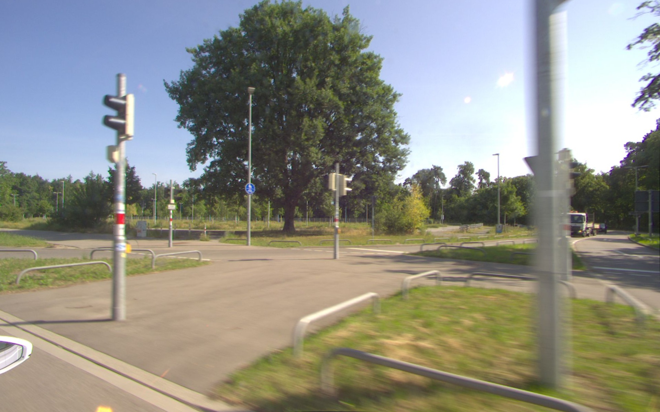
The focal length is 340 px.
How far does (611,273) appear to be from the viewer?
35.9ft

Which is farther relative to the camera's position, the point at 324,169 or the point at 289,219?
the point at 289,219

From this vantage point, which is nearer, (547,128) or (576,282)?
(547,128)

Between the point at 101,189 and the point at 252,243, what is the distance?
64.8 feet

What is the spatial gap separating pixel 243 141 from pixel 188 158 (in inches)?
384

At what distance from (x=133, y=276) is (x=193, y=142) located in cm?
2550

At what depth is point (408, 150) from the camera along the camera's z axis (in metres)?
29.3

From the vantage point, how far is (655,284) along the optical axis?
30.0 feet

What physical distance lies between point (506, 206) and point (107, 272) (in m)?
45.3

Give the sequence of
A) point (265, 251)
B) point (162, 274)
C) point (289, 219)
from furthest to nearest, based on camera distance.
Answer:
point (289, 219)
point (265, 251)
point (162, 274)

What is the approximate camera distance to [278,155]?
27225 millimetres

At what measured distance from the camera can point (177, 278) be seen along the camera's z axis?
27.0 ft

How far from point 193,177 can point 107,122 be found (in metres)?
29.7

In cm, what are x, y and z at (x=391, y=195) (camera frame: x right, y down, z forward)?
(625, -164, 3449)

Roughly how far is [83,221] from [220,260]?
82.4ft

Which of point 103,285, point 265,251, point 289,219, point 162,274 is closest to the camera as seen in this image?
point 103,285

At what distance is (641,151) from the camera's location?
6915cm

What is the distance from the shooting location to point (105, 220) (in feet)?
90.2

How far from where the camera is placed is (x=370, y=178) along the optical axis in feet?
95.6

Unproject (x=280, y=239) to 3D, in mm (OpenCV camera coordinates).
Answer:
(-3509, 1835, 23785)

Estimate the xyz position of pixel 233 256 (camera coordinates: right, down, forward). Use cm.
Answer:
(-386, 171, 1349)

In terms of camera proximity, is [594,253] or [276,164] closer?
[594,253]

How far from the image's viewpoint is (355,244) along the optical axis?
20107 mm
